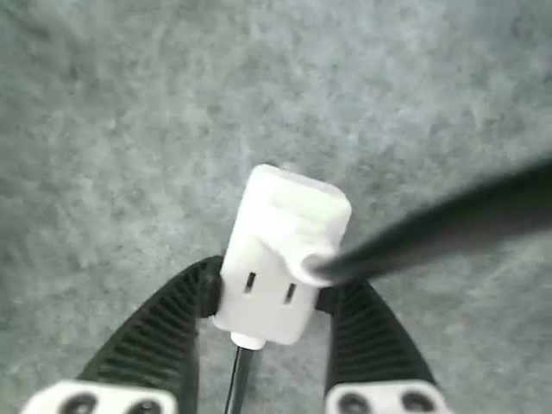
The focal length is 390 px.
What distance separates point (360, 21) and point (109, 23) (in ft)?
0.24

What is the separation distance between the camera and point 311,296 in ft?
0.38

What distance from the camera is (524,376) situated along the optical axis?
14.0cm

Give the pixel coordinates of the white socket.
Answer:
(281, 260)

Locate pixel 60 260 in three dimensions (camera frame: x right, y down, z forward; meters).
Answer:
(-0.073, 0.017, 0.128)

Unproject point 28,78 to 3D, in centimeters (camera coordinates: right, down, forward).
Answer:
(-7.6, -3.8, 11.5)

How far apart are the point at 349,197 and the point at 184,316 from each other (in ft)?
0.20

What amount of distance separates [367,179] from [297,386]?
3.07 inches

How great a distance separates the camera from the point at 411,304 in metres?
0.13

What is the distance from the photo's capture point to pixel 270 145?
0.394ft

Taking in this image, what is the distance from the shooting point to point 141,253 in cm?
12.8

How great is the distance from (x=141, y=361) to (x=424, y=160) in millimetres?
96

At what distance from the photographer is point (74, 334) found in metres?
0.13

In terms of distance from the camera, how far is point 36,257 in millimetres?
128

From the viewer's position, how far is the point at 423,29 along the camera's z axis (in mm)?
113
